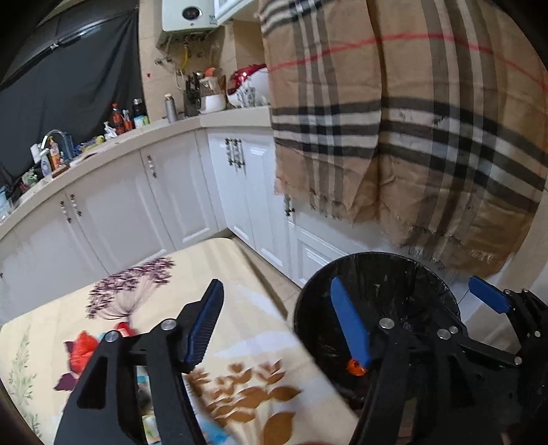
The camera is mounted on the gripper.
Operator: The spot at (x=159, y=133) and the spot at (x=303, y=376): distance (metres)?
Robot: 1.024
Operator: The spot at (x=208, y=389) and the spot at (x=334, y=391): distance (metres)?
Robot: 0.108
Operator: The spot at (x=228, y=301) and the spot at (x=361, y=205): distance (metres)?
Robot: 0.287
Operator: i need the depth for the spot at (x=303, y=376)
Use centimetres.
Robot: 14.7
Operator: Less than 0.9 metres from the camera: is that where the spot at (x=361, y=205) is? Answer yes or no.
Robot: yes
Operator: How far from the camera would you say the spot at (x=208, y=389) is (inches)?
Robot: 5.5
